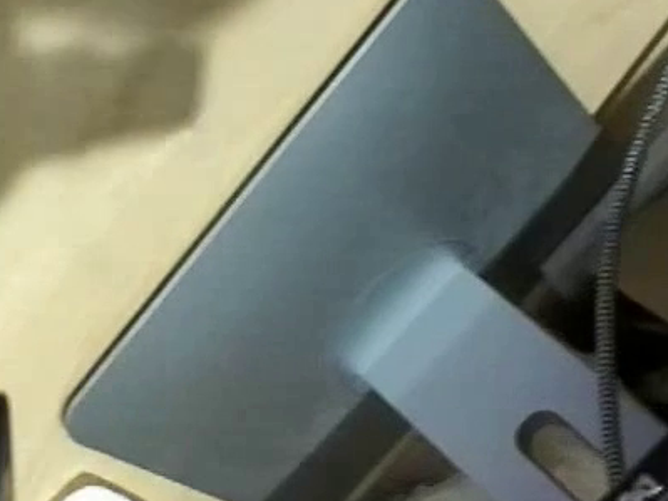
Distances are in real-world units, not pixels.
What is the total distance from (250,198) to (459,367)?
142mm

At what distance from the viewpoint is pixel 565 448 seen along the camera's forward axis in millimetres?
539

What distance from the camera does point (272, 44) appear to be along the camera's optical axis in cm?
46.1

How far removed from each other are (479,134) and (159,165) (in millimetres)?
159

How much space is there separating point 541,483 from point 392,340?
97mm

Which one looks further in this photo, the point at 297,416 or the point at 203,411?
the point at 297,416

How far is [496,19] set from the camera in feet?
1.71

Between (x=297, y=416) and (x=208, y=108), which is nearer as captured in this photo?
(x=208, y=108)

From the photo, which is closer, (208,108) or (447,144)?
(208,108)

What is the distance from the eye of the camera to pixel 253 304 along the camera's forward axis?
528 millimetres

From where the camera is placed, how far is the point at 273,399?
22.66 inches

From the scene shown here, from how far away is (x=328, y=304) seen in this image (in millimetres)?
559

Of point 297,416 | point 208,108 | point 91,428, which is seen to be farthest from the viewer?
point 297,416

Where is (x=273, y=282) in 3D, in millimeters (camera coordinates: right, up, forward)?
(-26, -14, 528)

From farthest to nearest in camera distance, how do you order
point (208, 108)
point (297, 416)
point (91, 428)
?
point (297, 416), point (91, 428), point (208, 108)

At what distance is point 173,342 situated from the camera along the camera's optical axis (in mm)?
510

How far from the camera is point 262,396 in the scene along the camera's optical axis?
0.57 m

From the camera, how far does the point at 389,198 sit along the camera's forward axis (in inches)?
21.36

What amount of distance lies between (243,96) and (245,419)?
17.1cm

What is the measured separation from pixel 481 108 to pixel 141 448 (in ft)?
0.68

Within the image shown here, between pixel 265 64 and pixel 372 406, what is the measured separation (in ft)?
0.73

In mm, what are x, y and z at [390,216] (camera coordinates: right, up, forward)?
(23, 14, 550)

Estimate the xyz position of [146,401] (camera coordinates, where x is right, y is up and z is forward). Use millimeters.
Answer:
(-80, -65, 520)
